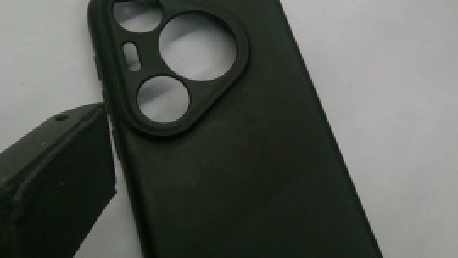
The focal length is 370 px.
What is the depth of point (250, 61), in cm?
14.2
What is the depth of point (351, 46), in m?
0.172
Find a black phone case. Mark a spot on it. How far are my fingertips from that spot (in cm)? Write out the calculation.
Where the fingertips would meet: at (287, 117), depth ≈ 11.2 cm
Black phone case: at (258, 241), depth ≈ 12.0 cm
Forward = object depth - fingertip depth = 12.0 - 11.2 = 0.8 cm
Right of the fingertips ≈ -0.9 cm
Down from the fingertips ≈ 4.1 cm
Total distance = √(forward² + right² + down²) = √(0.8² + (-0.9)² + 4.1²) = 4.3 cm
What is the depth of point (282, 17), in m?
0.155
